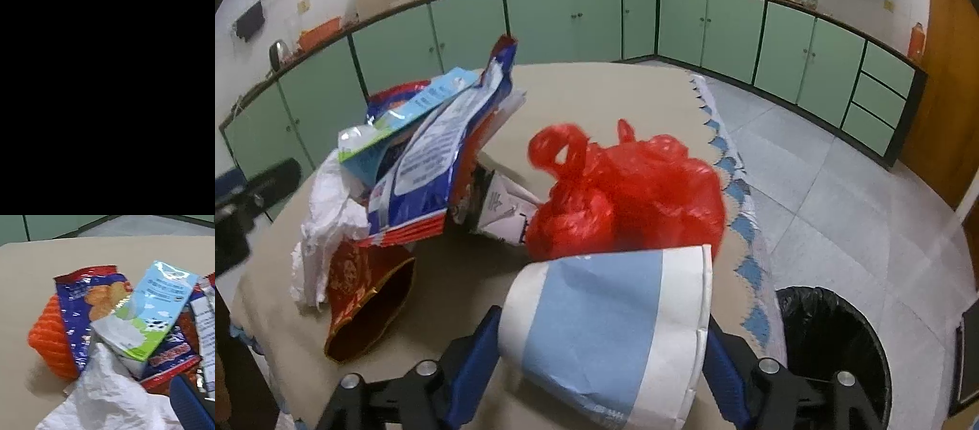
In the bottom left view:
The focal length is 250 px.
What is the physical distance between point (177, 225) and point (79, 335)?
227.7 centimetres

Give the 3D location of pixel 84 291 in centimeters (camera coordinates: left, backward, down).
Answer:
(2.3, -23.8, -3.0)

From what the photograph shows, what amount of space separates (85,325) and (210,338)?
0.110 meters

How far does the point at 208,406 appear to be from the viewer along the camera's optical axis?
85mm

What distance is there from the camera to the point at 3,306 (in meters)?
0.352

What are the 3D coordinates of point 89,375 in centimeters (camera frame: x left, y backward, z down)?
(1.2, -17.2, 3.7)

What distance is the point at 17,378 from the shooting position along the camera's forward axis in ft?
0.815

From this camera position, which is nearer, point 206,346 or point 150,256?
point 206,346

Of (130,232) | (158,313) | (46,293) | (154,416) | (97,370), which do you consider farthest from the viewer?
(130,232)

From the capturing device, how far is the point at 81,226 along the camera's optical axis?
2054mm

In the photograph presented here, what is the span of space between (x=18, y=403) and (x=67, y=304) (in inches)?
4.34

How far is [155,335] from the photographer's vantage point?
0.598 ft

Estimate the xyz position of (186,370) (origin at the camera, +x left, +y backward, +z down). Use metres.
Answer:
(-0.064, -0.187, 0.038)

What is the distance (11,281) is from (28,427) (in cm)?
28.4

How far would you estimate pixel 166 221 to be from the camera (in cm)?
226.8

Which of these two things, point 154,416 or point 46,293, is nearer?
point 154,416

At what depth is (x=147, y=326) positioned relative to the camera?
193mm

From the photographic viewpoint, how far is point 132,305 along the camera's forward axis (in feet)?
0.689

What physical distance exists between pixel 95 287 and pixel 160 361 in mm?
97

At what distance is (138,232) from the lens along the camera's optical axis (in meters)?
2.033

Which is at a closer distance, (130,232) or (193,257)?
(193,257)

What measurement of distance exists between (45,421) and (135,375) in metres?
0.080

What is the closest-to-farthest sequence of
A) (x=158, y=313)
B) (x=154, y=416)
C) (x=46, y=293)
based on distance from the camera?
(x=154, y=416) < (x=158, y=313) < (x=46, y=293)
